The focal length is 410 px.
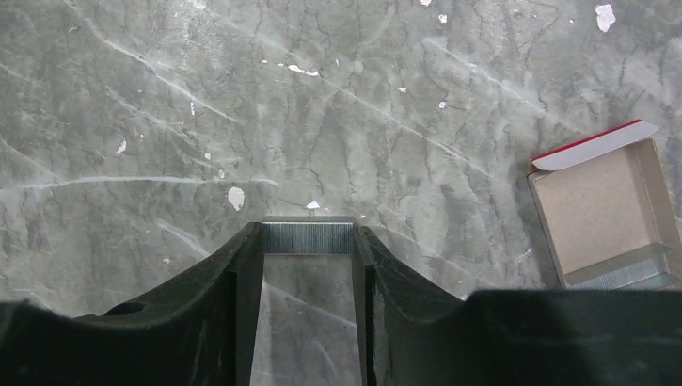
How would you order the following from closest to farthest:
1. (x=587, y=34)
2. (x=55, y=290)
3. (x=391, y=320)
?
(x=391, y=320), (x=587, y=34), (x=55, y=290)

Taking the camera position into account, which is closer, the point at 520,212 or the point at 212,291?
the point at 212,291

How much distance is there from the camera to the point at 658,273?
14.7 cm

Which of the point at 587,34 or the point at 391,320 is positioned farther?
the point at 587,34

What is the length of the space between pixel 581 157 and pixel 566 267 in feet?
0.15

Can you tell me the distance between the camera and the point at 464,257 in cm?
15.5

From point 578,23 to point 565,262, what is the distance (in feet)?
0.28

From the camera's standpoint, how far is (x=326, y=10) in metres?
0.14

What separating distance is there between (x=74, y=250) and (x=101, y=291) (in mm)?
19

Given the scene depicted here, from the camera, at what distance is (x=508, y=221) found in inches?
6.00

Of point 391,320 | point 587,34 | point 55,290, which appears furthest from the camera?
point 55,290

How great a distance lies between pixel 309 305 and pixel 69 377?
0.12 m

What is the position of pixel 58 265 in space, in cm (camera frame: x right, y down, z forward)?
(-11.3, 2.9, 15.8)

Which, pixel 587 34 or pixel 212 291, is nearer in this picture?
pixel 212 291

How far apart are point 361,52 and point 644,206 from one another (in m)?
0.12

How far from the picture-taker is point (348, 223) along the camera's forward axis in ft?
0.49

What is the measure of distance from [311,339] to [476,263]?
0.07m

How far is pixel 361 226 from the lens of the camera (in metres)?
0.15

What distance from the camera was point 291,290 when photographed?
15.9 cm

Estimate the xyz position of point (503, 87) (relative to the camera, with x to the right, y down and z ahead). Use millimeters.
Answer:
(56, -37, 143)

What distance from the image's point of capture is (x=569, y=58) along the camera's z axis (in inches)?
5.55

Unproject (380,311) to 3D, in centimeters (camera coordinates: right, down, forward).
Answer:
(0.7, 2.2, 7.9)

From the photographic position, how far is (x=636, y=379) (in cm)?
3.1
